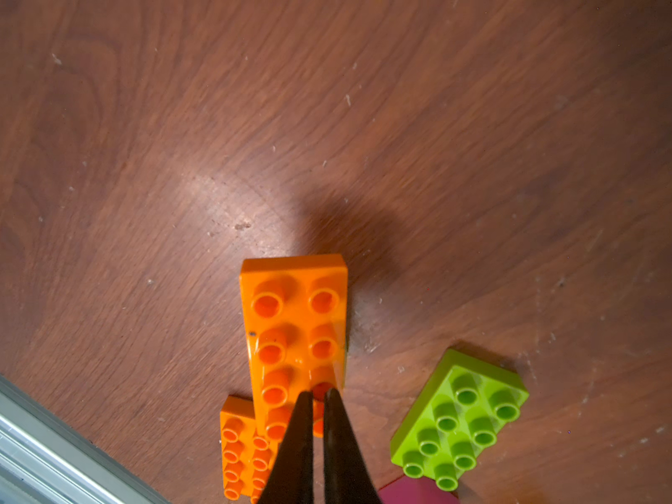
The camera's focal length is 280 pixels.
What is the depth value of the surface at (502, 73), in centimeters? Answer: Around 8.5 centimeters.
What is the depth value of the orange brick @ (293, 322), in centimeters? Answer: Around 9.2 centimeters.
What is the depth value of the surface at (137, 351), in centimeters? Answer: Around 14.8 centimeters.
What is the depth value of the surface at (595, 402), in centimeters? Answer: Around 12.4 centimeters.
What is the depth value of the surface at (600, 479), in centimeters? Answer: Around 13.9 centimeters.
